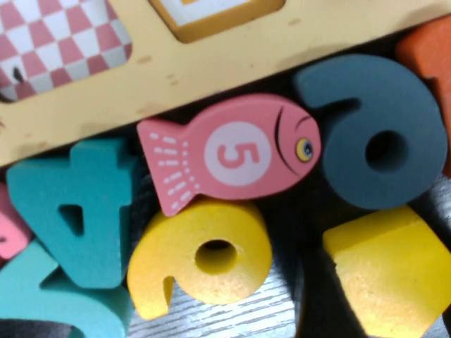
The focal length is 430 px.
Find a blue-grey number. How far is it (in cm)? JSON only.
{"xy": [373, 126], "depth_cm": 9.7}
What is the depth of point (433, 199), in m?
0.116
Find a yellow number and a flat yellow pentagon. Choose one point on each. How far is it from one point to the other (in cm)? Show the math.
Yellow number: pixel (204, 260), depth ≈ 11.1 cm
Flat yellow pentagon: pixel (394, 274), depth ≈ 10.8 cm
Offset across the image ≈ 4.8 cm
Depth offset = 11.1 - 10.8 = 0.3 cm
Distance = √(offset across the image² + depth offset²) = √(4.8² + 0.3²) = 4.8 cm
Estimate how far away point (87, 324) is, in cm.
11.3
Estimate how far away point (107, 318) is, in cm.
11.3
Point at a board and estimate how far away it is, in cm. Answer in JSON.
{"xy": [211, 70], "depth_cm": 9.6}
